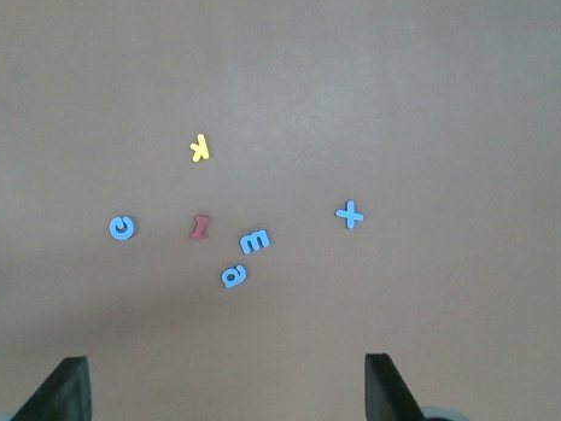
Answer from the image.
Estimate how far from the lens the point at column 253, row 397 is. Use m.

around 0.664 m

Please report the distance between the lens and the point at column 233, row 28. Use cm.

around 59.8 cm

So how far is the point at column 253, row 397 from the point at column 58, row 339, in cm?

around 28.2 cm

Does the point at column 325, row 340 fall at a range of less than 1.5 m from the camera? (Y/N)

Y

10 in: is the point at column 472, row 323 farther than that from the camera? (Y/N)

Y

